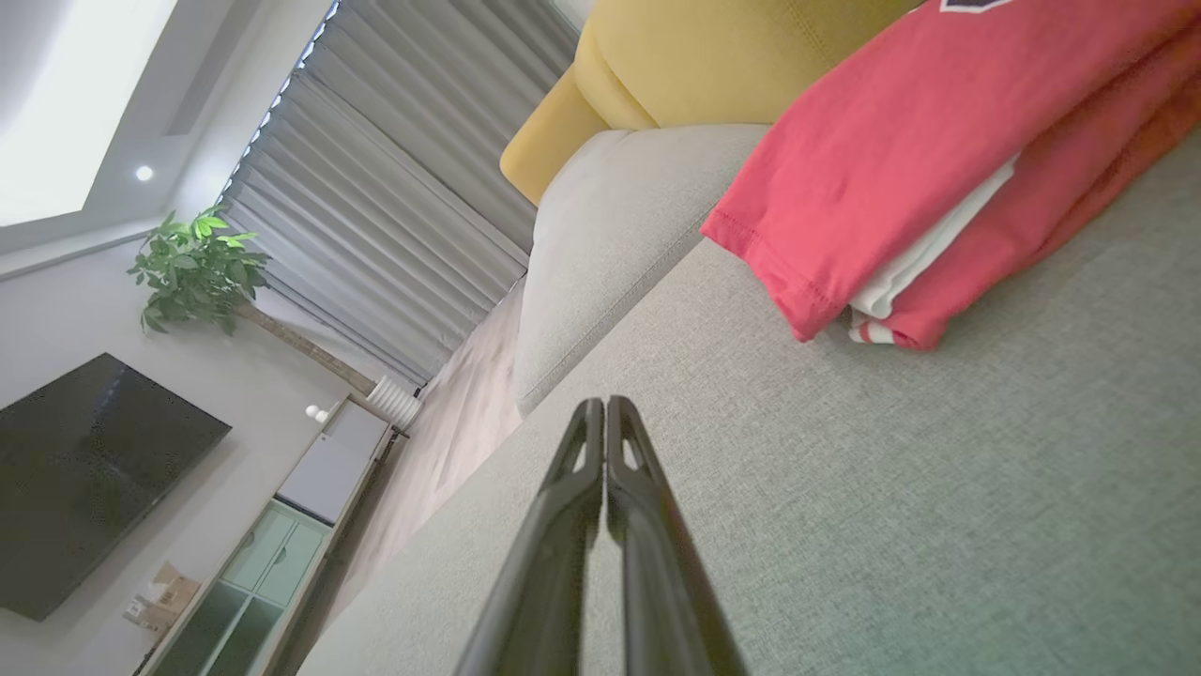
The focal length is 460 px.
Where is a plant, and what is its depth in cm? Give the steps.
Position in the image: (192, 272)
Edge pixels: (196, 321), (199, 213)
Size in pixels = √((199 − 196)² + (321 − 213)²) = 108 px
Real size ≈ 67.8 cm
Depth = focal length × real size ÷ size in pixels = 460 × 67.8 ÷ 108 = 288.8 cm
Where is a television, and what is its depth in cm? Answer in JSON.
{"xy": [85, 478], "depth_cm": 187.0}
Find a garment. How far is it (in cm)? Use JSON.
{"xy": [919, 161], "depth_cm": 17.7}
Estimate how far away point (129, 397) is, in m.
2.229
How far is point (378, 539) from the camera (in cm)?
213.6
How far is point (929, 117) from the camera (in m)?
0.180
